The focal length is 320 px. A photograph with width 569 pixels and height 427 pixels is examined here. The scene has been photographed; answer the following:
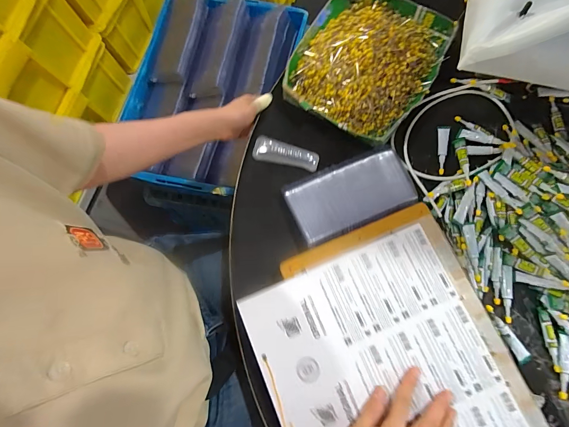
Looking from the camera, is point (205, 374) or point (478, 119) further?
point (478, 119)

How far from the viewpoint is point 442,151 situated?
521 millimetres

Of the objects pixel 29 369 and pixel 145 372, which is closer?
pixel 29 369

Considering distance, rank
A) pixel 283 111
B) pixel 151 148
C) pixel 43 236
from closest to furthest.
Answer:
1. pixel 43 236
2. pixel 151 148
3. pixel 283 111

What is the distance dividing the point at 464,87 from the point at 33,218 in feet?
2.028

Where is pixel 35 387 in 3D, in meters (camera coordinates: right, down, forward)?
(-0.136, 0.095, 0.186)

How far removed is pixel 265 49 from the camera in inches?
33.47

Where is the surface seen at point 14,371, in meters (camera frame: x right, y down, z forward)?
(-0.142, 0.084, 0.180)

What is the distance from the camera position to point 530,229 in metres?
0.459

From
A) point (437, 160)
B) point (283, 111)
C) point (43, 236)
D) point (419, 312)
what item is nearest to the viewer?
point (43, 236)

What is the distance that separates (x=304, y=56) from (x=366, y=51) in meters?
0.106

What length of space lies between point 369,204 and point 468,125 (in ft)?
0.765

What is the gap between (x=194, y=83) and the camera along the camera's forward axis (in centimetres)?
81.2

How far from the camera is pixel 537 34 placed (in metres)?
0.326

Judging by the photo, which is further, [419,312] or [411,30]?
[411,30]

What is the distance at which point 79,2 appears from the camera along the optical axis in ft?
2.198

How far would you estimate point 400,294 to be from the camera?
1.425ft

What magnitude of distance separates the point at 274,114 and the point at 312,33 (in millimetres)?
160

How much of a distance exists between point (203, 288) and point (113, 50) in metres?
0.608

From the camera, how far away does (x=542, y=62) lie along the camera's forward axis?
352 mm

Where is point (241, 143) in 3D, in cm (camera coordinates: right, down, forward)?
(-10.1, -17.1, 79.2)

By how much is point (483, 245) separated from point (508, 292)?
2.97 inches

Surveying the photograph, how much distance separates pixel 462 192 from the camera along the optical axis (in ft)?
1.606
